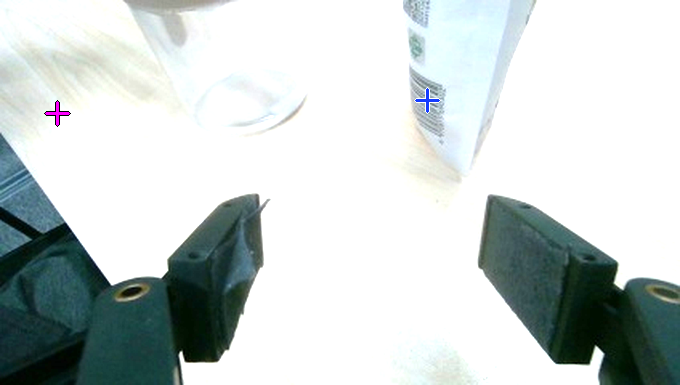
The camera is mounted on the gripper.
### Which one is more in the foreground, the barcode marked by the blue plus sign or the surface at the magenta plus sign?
The barcode marked by the blue plus sign.

